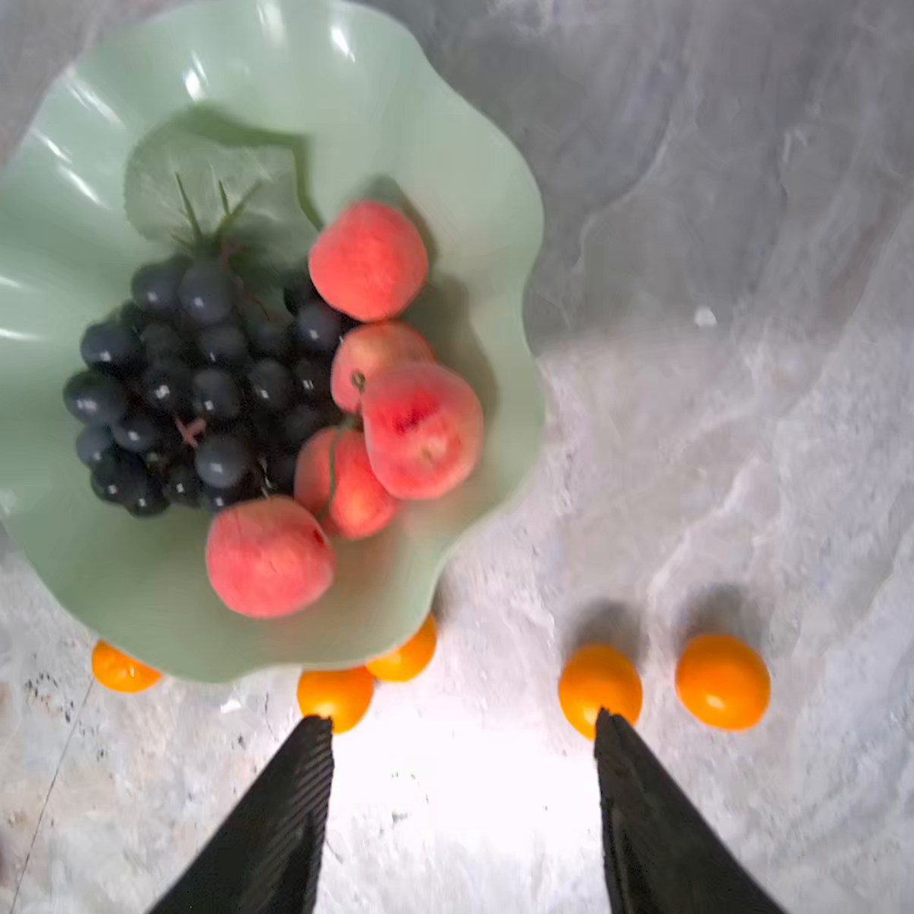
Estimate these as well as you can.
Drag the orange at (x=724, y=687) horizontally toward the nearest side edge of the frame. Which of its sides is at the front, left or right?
Right.

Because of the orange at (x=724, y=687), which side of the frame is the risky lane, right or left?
Right.

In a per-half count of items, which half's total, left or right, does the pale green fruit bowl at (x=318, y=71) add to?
Left.

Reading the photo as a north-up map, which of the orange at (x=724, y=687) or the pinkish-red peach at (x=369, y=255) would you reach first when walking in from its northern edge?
The pinkish-red peach.

